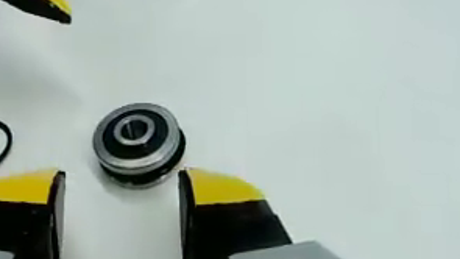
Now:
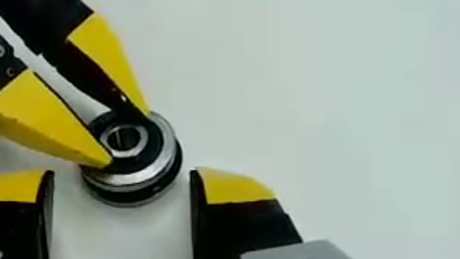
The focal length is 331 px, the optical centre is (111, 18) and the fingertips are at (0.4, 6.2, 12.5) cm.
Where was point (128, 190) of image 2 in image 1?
[137, 172]
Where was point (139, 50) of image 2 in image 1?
[144, 52]
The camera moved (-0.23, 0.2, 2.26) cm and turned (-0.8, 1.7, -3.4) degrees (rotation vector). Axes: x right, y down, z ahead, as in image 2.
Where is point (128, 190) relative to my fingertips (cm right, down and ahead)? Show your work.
Same point in image 1: (137, 172)
Lens distortion: too large to triangulate
Depth ≈ 11.2 cm
Right of the camera ≈ 0.6 cm
Down from the camera ≈ 6.4 cm
From the fingertips = (right, down, depth) - fingertips = (0.6, 6.4, 11.2) - (0.4, 6.2, 12.5) = (0.2, 0.2, -1.3) cm
Between the fingers? yes
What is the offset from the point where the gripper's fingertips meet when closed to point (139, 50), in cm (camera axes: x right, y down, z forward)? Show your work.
Same point in image 1: (144, 52)
Lens distortion: small
Corrected for the turn = (144, 52) rotated by (0.8, -1.7, 3.4) degrees = (132, 49)
Parallax in x = 132 - 139 = -7 px, too small to triangulate
Depth ≈ 21.1 cm
Right of the camera = (x - centre x) × depth / focal length = (139 - 111) × 21.1 / 331 = 1.8 cm
Down from the camera = (y - centre y) × depth / focal length = (50 - 18) × 21.1 / 331 = 2.0 cm
From the fingertips = (right, down, depth) - fingertips = (1.8, 2.0, 21.1) - (0.4, 6.2, 12.5) = (1.4, -4.2, 8.6) cm
Between the fingers? no
